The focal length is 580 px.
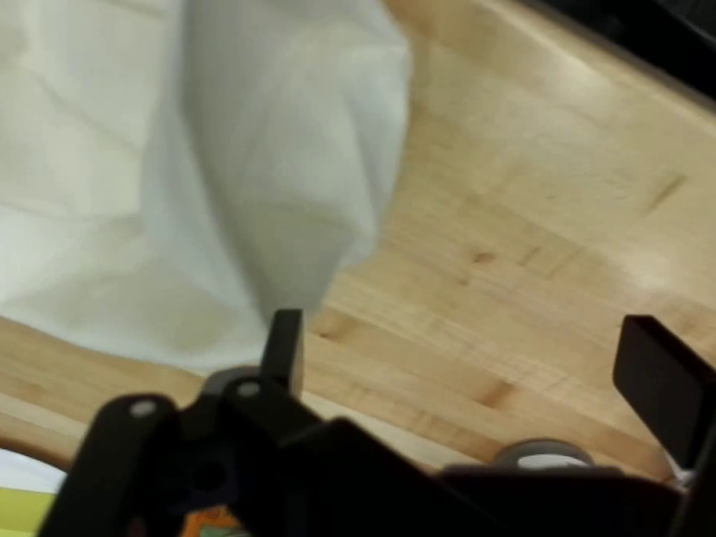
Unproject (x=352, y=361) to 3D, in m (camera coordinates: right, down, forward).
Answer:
(-0.003, 0.059, 0.363)

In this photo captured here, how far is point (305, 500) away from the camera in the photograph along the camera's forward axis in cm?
9.2

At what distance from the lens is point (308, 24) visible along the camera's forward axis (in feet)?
0.721

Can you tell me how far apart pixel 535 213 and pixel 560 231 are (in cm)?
1.7

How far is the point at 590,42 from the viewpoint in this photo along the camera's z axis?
236 mm

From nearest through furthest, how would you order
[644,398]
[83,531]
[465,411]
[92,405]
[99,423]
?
[83,531], [99,423], [644,398], [465,411], [92,405]

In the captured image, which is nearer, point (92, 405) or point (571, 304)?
point (571, 304)

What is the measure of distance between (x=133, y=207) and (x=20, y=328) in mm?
155

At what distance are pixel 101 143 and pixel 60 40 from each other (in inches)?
1.87

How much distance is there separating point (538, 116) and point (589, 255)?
83 millimetres

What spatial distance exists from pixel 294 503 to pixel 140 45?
219mm

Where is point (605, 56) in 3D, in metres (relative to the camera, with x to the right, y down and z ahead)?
(0.101, -0.086, 0.236)

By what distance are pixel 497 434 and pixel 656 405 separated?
0.264 meters

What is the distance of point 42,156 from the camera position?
26.4cm

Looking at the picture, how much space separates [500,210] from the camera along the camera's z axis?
0.284 meters

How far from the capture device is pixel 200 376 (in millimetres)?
387

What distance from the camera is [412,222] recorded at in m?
0.293

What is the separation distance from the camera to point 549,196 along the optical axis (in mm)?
276

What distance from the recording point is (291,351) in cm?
13.1

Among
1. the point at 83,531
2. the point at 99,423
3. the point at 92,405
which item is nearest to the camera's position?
the point at 83,531

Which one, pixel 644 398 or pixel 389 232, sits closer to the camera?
pixel 644 398

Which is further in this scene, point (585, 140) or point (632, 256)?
point (632, 256)

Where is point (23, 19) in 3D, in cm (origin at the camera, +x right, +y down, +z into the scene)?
(-13.7, -10.2, 23.6)
